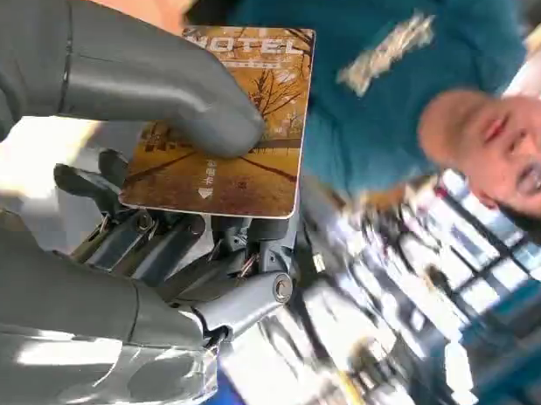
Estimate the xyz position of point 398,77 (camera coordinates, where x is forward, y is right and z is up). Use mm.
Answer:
(722, 239, 237)

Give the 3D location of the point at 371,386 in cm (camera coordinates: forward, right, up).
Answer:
(197.7, 52.3, -96.2)

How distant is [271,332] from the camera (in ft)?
6.79

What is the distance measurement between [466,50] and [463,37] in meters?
0.02

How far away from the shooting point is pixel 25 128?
1.560 ft

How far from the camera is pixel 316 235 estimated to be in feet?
7.46

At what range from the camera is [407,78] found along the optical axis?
2.361 feet

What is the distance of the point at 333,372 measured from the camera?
2.04 m

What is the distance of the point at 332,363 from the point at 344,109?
1.68 m

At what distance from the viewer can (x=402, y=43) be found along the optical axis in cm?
71.5

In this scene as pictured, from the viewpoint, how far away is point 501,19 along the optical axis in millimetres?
683

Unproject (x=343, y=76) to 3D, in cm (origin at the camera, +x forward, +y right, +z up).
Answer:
(73.7, 14.1, 24.4)

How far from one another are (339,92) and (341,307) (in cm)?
145.6

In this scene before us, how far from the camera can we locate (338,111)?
0.74 meters

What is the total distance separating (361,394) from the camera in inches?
77.92
